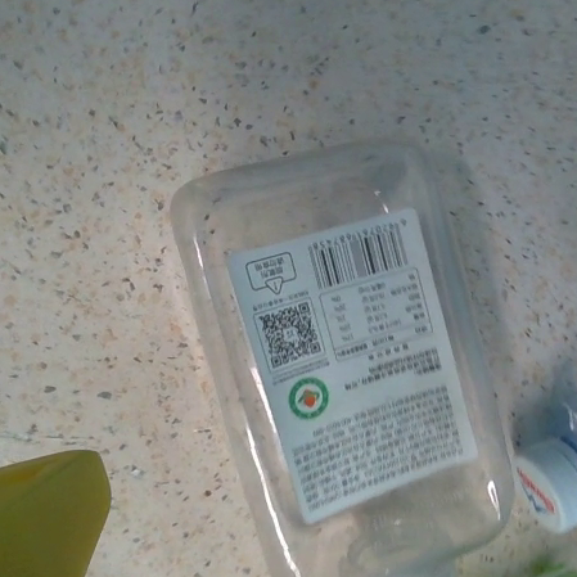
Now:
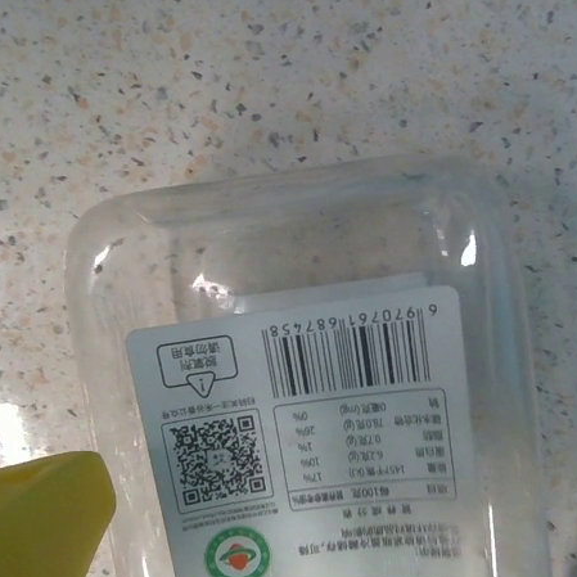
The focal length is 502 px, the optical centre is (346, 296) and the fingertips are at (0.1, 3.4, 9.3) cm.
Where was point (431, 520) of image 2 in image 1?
[420, 350]
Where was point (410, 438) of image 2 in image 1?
[401, 301]
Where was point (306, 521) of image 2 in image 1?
[347, 367]
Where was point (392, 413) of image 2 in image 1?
[389, 287]
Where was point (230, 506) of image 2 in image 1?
[300, 365]
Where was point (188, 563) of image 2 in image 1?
[279, 407]
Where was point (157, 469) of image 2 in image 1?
[253, 345]
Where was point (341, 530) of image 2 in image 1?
[368, 368]
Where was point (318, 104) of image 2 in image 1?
[291, 114]
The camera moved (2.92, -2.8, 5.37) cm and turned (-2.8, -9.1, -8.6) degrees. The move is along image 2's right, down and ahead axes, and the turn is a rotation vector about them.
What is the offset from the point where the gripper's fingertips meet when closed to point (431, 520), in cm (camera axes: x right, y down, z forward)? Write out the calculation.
Same point in image 1: (420, 350)
Lens distortion: small
Corrected for the turn = (420, 350) rotated by (2.8, 9.1, 8.6) degrees = (496, 344)
Shift in y = 344 - 520 = -176 px
Pixels from centre = 344 - 296 = 48 px
Depth = (focal length * move down - pixels from centre * move ahead) / shift = (502 * (-2.8) - 48 * 5.37) / (-176) = (-1405.6 - 257.76) / (-176) = -1663.36 / (-176) = 9.5 cm
Right of the camera = (x - centre x) * depth / focal length = (431 - 346) * 9.5 / 502 = 1.6 cm
Down from the camera = (y - centre y) * depth / focal length = (520 - 296) * 9.5 / 502 = 4.2 cm
From the fingertips = (right, down, depth) - fingertips = (1.6, 4.2, 9.5) - (0.1, 3.4, 9.3) = (1.5, 0.8, 0.2) cm
If I closed now, would that point be between the fingertips? yes
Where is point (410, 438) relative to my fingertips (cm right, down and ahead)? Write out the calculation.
Same point in image 1: (401, 301)
Lens distortion: small
Corrected for the turn = (401, 301) rotated by (2.8, 9.1, 8.6) degrees = (484, 291)
Shift in y = 291 - 438 = -147 px
Pixels from centre = 291 - 296 = -5 px
Depth = (focal length * move down - pixels from centre * move ahead) / shift = (502 * (-2.8) - (-5) * 5.37) / (-147) = (-1405.6 - (-26.85)) / (-147) = -1378.75 / (-147) = 9.4 cm
Right of the camera = (x - centre x) * depth / focal length = (410 - 346) * 9.4 / 502 = 1.2 cm
Down from the camera = (y - centre y) * depth / focal length = (438 - 296) * 9.4 / 502 = 2.7 cm
From the fingertips = (right, down, depth) - fingertips = (1.2, 2.7, 9.4) - (0.1, 3.4, 9.3) = (1.1, -0.7, 0.1) cm
If I closed now, would that point be between the fingertips? yes
